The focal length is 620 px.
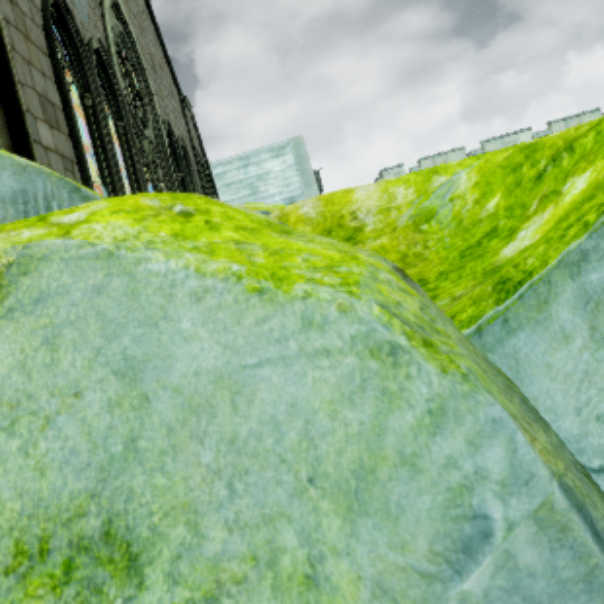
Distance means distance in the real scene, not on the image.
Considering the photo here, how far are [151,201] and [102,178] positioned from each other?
34.9 feet

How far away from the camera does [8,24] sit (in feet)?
26.5

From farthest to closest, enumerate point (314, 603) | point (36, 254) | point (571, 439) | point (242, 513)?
point (571, 439) → point (36, 254) → point (242, 513) → point (314, 603)

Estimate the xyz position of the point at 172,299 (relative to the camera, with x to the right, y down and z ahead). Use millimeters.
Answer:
(-250, -5, 1163)

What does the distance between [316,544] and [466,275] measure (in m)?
1.13

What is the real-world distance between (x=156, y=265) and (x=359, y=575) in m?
0.66

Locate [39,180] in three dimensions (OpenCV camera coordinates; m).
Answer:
(-1.35, -0.63, 3.04)

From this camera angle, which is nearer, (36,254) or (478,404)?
(478,404)

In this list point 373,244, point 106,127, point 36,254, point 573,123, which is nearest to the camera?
point 36,254

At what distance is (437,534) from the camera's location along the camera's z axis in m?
0.93

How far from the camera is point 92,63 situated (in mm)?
11735

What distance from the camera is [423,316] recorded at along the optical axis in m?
1.25

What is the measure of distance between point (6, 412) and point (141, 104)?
56.2 ft

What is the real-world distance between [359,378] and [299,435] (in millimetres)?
133

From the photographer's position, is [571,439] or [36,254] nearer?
[36,254]

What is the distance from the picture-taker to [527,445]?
983mm

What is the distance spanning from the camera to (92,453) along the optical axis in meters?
1.03

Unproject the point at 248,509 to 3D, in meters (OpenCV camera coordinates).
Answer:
(-0.09, 0.33, 0.97)

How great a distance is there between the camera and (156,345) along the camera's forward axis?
1.13m

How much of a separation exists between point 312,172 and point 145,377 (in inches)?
1486

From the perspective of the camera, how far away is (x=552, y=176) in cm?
205

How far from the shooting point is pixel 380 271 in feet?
4.39
